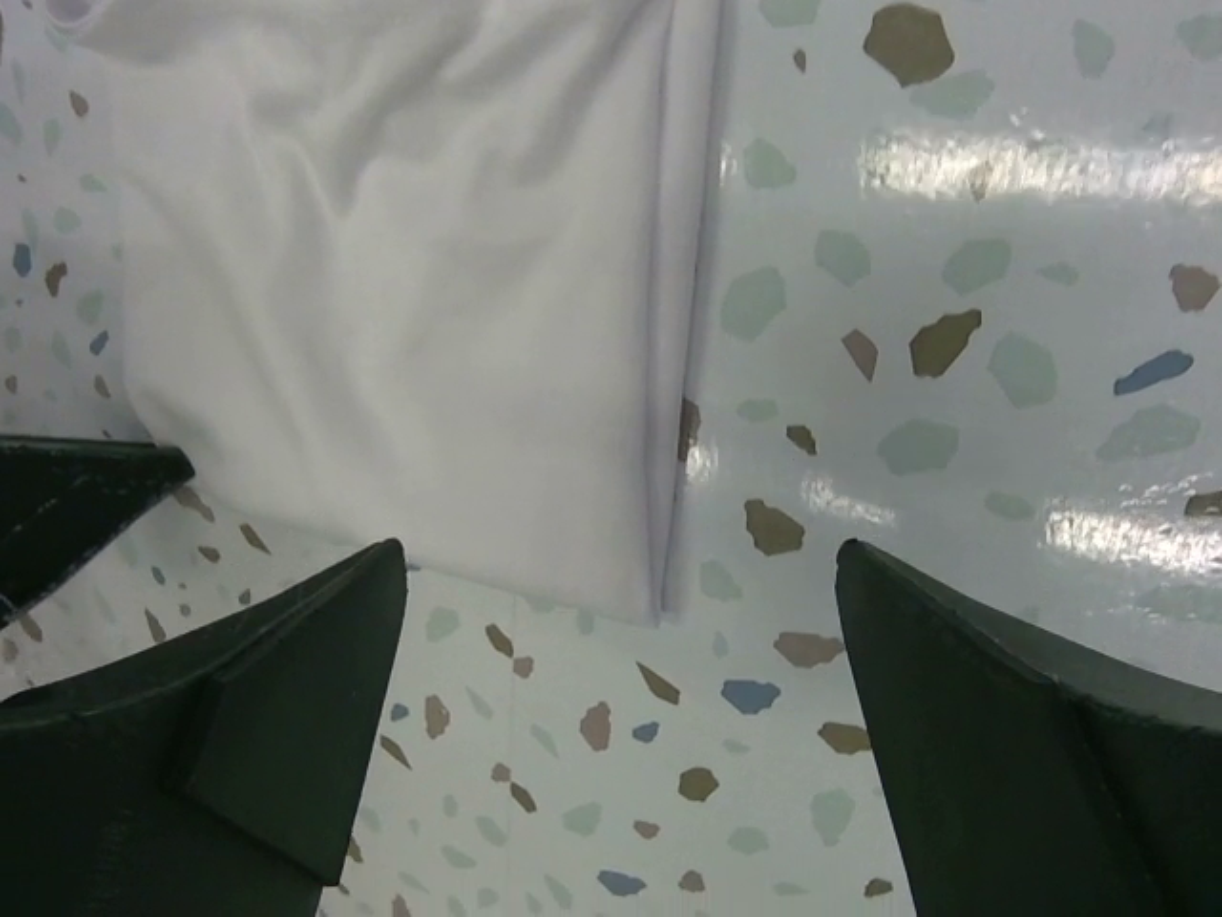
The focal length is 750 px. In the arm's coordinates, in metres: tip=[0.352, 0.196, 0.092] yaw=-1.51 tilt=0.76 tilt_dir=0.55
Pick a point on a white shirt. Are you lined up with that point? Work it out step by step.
White shirt: at (422, 308)
Going straight down, the gripper lands at: (732, 477)
Error right in the image ~ -0.105 m
Error up in the image ~ 0.047 m
Image right, in the arm's axes = (cos(yaw), sin(yaw)) = (cos(-1.51), sin(-1.51)) = (0.061, -0.998)
Image up, in the arm's axes = (-sin(yaw), cos(yaw)) = (0.998, 0.061)
Move = error right * image right + error up * image up = -0.105 * (0.061, -0.998) + 0.047 * (0.998, 0.061) = (0.041, 0.108) m
New position = tip + move = (0.352, 0.196) + (0.041, 0.108) = (0.393, 0.304) m
Distance to move = sqrt(0.041**2 + 0.108**2) = 0.116 m
Lined up (within 0.02 m)? 0.116 >= 0.02, so no
